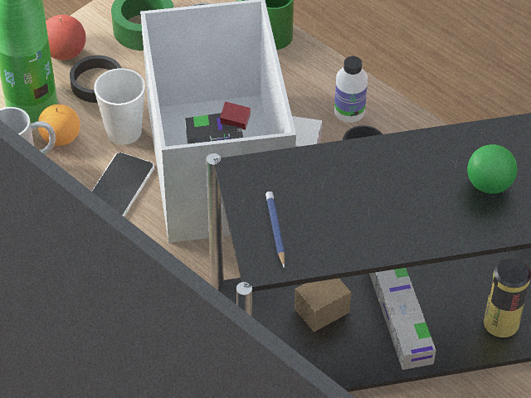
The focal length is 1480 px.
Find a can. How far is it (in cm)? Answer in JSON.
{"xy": [507, 297], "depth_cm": 213.8}
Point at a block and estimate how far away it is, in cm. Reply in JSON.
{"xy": [235, 115], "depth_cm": 228.1}
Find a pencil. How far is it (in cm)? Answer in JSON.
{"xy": [275, 226], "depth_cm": 197.7}
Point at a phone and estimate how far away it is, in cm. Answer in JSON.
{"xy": [123, 181], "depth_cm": 241.6}
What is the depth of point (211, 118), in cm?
231.1
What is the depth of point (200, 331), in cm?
180.3
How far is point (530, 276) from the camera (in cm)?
213.1
